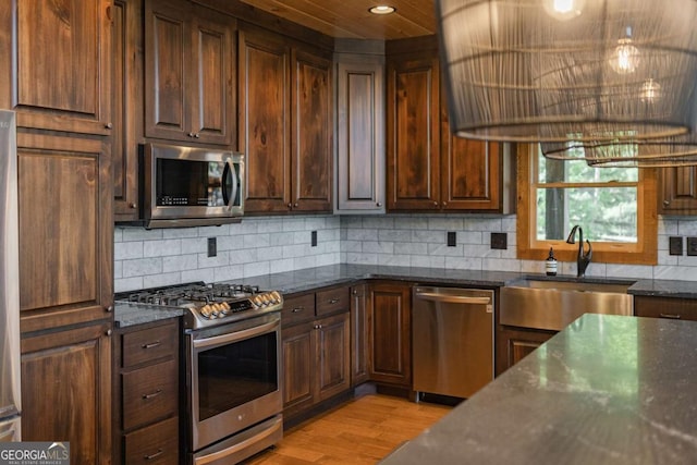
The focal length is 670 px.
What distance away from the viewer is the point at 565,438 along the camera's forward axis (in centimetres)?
142

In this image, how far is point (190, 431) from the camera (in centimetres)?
312

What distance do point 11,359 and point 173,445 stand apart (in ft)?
3.64

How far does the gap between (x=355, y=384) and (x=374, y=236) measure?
4.07 feet

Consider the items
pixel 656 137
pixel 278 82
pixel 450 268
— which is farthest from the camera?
pixel 450 268

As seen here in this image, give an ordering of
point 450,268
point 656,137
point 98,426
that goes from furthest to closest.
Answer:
point 450,268 > point 98,426 > point 656,137

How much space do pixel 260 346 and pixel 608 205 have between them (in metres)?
2.53

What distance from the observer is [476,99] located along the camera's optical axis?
991 millimetres

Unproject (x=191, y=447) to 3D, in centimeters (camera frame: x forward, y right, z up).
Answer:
(313, -74, -100)

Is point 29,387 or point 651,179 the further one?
point 651,179

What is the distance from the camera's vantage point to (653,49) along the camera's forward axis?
0.92m

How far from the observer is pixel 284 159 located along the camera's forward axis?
4.23 meters

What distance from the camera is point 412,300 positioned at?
4523mm

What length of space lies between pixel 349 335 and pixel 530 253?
140cm

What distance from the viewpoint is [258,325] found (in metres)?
3.51

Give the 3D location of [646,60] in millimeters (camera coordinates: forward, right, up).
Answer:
(915, 407, 235)

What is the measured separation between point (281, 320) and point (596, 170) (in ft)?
7.80

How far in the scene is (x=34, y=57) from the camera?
7.59 ft

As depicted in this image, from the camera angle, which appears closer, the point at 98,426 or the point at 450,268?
the point at 98,426

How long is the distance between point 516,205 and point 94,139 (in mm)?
3061

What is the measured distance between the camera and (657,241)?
4.27 metres

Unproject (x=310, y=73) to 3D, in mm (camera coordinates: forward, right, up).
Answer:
(4469, -251, 1062)

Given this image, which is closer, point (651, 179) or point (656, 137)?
point (656, 137)
